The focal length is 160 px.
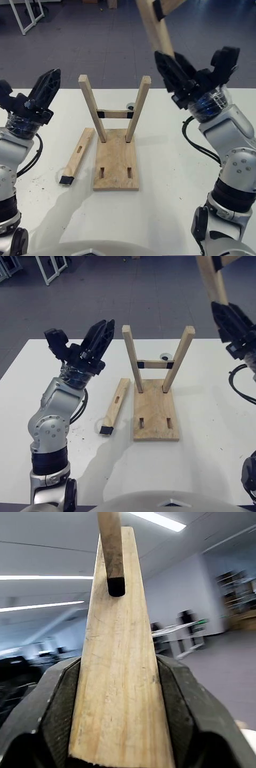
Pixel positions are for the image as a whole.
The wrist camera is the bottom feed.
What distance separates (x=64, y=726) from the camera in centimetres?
6.1

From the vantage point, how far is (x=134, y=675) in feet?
0.261

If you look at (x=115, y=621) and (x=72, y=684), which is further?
(x=115, y=621)

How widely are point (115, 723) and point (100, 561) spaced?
12.4 cm

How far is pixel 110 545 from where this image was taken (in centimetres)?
9.9

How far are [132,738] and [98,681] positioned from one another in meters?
0.029

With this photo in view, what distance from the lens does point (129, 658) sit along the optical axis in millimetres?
85

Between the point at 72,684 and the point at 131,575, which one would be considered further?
the point at 131,575

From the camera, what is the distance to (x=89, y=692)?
0.245 feet

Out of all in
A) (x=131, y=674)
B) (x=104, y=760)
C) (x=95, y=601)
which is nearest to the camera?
(x=104, y=760)

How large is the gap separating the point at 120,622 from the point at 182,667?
1.77 inches

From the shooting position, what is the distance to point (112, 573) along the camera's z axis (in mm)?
104

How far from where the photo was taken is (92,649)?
0.089m

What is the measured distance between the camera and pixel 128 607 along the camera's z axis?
106 millimetres

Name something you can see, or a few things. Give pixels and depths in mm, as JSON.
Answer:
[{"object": "crossbar stub", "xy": [110, 544], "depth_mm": 99}]

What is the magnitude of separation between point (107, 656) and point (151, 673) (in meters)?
0.025

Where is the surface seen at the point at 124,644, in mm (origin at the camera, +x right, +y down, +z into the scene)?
(-2, 3, 90)

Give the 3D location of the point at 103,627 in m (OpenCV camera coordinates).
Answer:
(-0.015, -0.007, 0.097)
